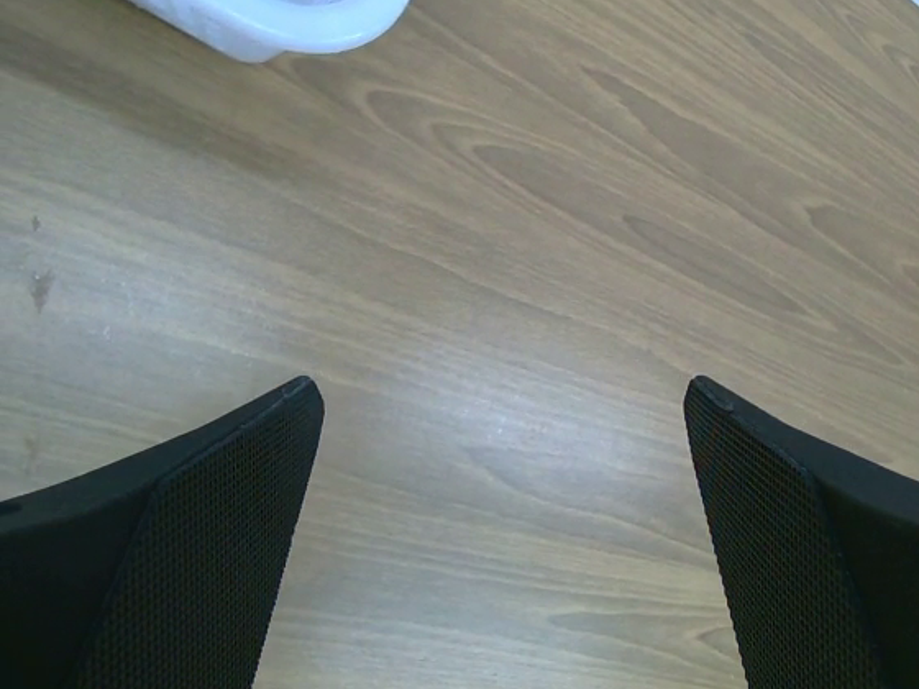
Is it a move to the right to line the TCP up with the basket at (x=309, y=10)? Nope
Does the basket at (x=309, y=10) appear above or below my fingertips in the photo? The basket at (x=309, y=10) appears above the fingertips in the photo.
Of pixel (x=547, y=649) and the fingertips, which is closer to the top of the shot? The fingertips are closer to the top edge than pixel (x=547, y=649).
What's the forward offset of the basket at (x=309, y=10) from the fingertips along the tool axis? It's 10.8 cm.
